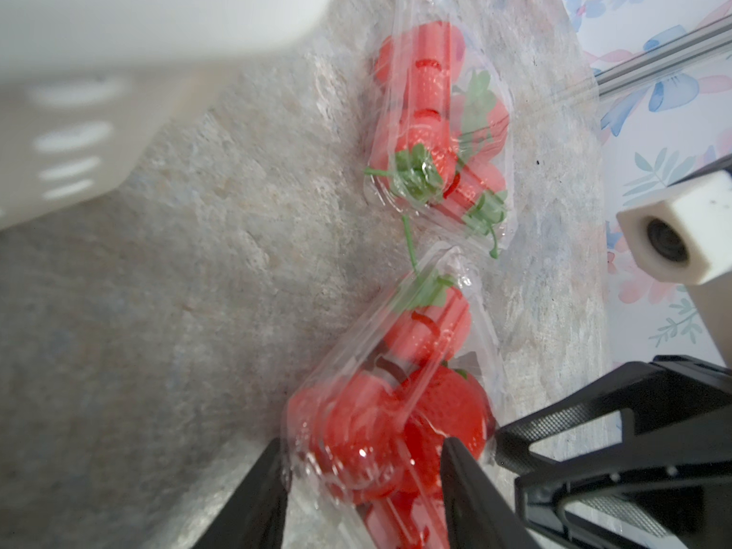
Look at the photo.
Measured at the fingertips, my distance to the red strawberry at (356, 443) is 0.005 m.
